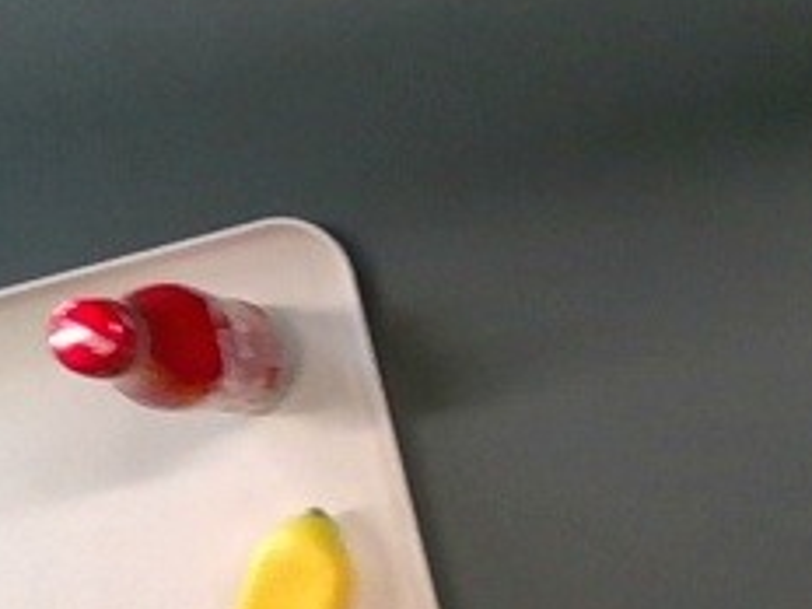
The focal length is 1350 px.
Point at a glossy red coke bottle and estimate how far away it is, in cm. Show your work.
Location: (176, 348)
Edges: (167, 408), (172, 285)
Size in the image = sqrt((172 - 167)**2 + (408 - 285)**2) = 123 px
Physical size ~ 4.7 cm
Depth = focal length * physical size / size in the image = 1350 * 4.7 / 123 = 51.6 cm
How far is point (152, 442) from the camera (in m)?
0.65
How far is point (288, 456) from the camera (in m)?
0.65
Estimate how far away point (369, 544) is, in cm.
65.1
